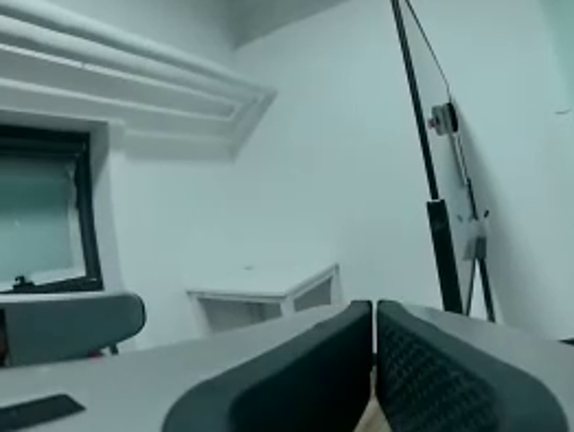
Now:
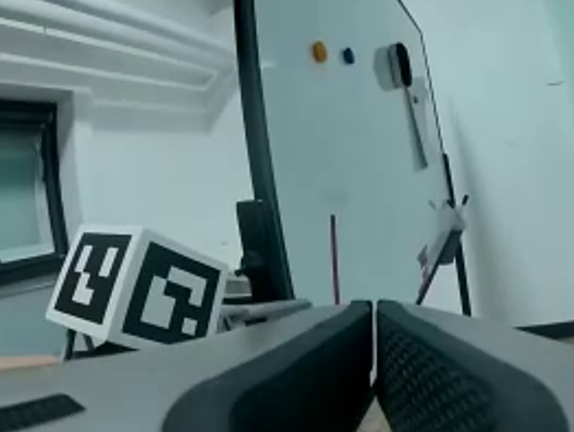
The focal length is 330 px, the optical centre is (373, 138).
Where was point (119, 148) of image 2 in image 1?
[149, 176]
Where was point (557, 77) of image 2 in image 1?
[564, 106]
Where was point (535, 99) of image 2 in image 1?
[544, 127]
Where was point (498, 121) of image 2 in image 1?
[510, 149]
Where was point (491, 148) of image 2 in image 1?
[505, 173]
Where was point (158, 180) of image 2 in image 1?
[187, 207]
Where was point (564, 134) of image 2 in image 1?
[572, 159]
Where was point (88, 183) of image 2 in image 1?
[121, 210]
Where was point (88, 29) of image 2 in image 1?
[125, 65]
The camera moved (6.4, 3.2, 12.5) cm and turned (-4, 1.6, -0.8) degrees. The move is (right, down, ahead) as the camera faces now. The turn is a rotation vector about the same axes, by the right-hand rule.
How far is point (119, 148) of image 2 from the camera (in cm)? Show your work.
Match in image 1: (149, 176)
Lens distortion: too large to triangulate
Depth ~ 165.9 cm
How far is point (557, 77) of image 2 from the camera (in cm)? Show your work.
Match in image 1: (564, 106)
Lens distortion: too large to triangulate
Depth ~ 158.3 cm
